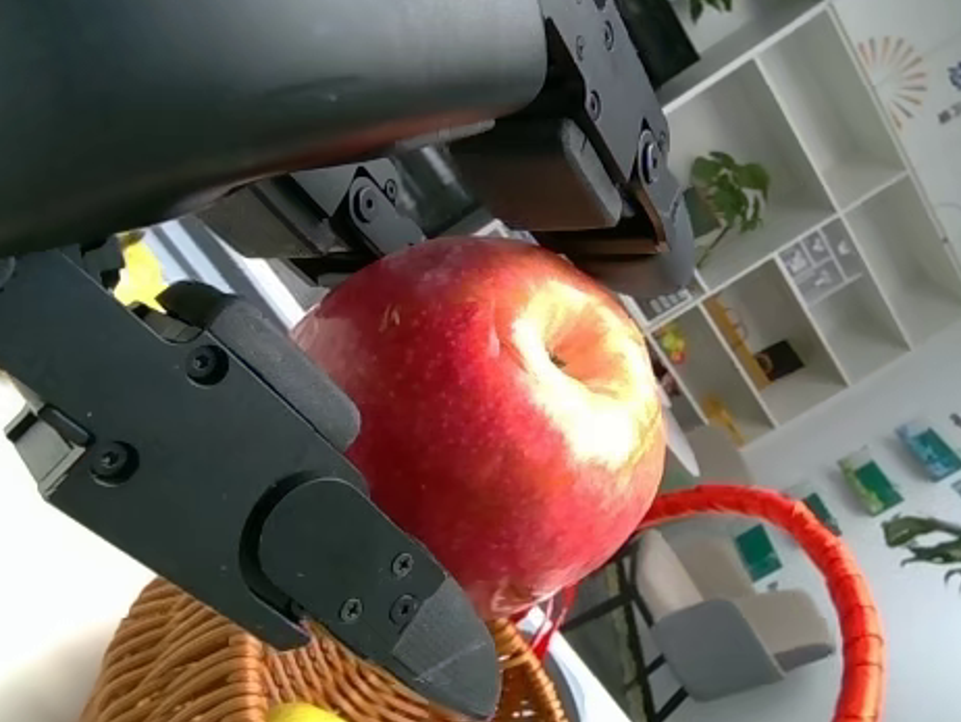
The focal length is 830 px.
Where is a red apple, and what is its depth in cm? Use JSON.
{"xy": [498, 375], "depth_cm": 12.8}
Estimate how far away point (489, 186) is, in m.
0.143
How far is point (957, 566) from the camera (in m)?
1.855
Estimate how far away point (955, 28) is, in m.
3.398
